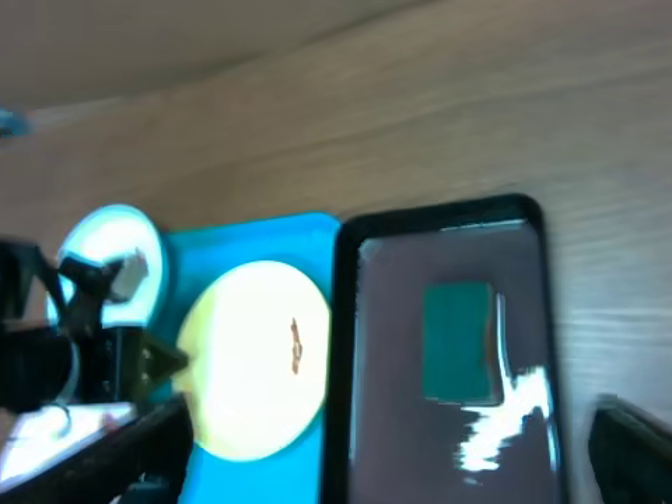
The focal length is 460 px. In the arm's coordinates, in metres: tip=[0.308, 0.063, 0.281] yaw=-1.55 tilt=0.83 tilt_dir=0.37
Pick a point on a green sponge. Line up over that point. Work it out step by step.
Green sponge: pixel (459, 357)
Spot straight below the gripper: (522, 412)
Error right in the picture ~ -0.041 m
Error up in the picture ~ 0.040 m
Picture right, in the arm's axes = (cos(yaw), sin(yaw)) = (cos(-1.55), sin(-1.55)) = (0.021, -1.000)
Picture up, in the arm's axes = (-sin(yaw), cos(yaw)) = (1.000, 0.021)
Move = error right * picture right + error up * picture up = -0.041 * (0.021, -1.000) + 0.040 * (1.000, 0.021) = (0.039, 0.042) m
Target = tip + move = (0.308, 0.063) + (0.039, 0.042) = (0.347, 0.105) m
Length of the move = sqrt(0.039**2 + 0.042**2) = 0.057 m
Already lined up (within 0.02 m)? 0.057 >= 0.02, so no
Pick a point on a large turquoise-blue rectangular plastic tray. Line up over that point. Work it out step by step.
Large turquoise-blue rectangular plastic tray: pixel (291, 240)
Spot straight below the gripper: (522, 412)
Error right in the picture ~ -0.225 m
Error up in the picture ~ 0.173 m
Picture right, in the arm's axes = (cos(yaw), sin(yaw)) = (cos(-1.55), sin(-1.55)) = (0.021, -1.000)
Picture up, in the arm's axes = (-sin(yaw), cos(yaw)) = (1.000, 0.021)
Move = error right * picture right + error up * picture up = -0.225 * (0.021, -1.000) + 0.173 * (1.000, 0.021) = (0.168, 0.229) m
Target = tip + move = (0.308, 0.063) + (0.168, 0.229) = (0.476, 0.292) m
Length of the move = sqrt(0.168**2 + 0.229**2) = 0.284 m
Already lined up (within 0.02 m)? 0.284 >= 0.02, so no
